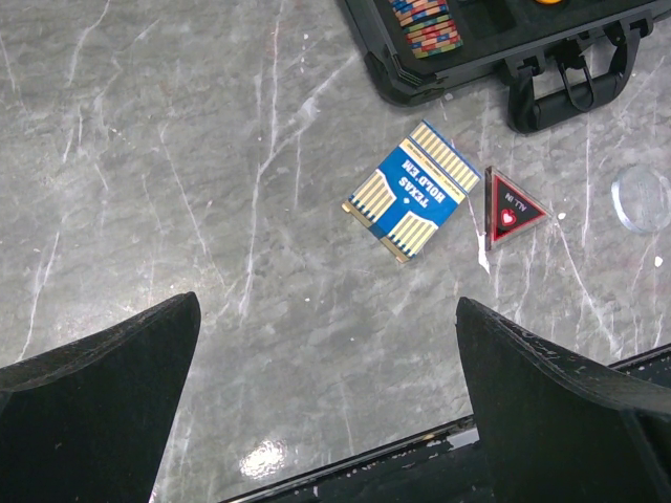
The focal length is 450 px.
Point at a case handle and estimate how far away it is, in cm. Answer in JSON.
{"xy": [535, 114], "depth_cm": 37.5}
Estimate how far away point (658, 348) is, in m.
0.398
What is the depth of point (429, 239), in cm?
36.2
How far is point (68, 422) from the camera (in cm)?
8.0
